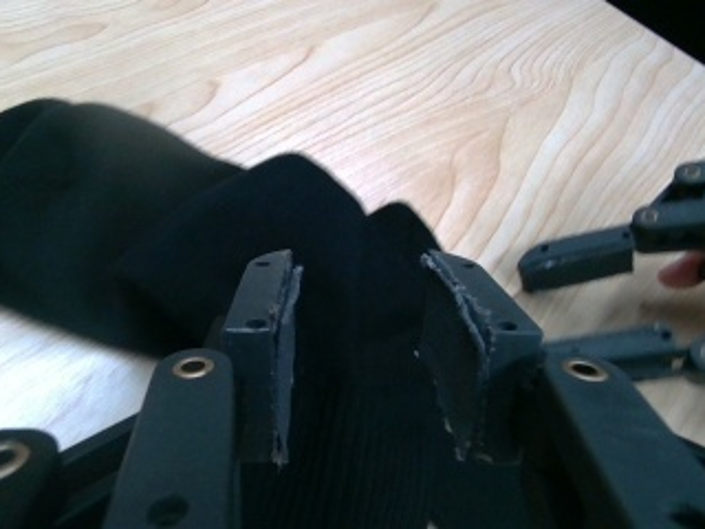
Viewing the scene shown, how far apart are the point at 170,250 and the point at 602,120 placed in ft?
0.876

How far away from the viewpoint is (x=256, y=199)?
0.168m

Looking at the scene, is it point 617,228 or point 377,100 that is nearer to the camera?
point 617,228

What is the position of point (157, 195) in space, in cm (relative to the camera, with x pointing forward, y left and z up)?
(16.4, 6.9, 2.5)

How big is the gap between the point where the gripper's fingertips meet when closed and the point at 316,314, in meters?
0.044

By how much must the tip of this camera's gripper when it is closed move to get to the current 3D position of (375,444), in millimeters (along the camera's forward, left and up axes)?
(17, -5, -42)

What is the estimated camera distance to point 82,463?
0.193 ft

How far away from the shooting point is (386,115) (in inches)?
9.40

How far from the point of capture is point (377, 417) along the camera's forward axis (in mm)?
137

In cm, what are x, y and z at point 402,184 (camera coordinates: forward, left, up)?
(21.5, -2.1, 3.6)

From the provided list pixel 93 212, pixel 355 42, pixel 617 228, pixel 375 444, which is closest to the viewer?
pixel 375 444

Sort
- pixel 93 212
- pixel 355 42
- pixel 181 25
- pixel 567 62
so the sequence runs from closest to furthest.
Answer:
pixel 93 212 < pixel 181 25 < pixel 355 42 < pixel 567 62

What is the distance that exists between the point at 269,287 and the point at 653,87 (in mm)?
357

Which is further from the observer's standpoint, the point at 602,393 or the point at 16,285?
the point at 16,285

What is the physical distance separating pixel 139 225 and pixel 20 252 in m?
0.036

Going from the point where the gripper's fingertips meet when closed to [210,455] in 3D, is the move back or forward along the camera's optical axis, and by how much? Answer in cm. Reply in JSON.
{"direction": "back", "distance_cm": 6.2}

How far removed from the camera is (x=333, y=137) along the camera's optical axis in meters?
0.218

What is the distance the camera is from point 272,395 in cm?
7.5

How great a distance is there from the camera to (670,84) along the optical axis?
13.70 inches

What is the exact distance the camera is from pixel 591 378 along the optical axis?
0.068 meters

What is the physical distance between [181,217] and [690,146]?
0.309 meters

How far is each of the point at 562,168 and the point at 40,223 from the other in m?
0.239

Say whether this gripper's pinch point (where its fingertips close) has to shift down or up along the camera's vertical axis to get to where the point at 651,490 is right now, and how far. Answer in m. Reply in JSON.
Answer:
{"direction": "down", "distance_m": 0.016}

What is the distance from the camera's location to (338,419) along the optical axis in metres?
0.130

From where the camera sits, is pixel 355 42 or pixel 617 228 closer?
pixel 617 228

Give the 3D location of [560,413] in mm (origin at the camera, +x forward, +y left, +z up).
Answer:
(63, -26, -19)

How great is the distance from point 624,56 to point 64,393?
1.311 feet
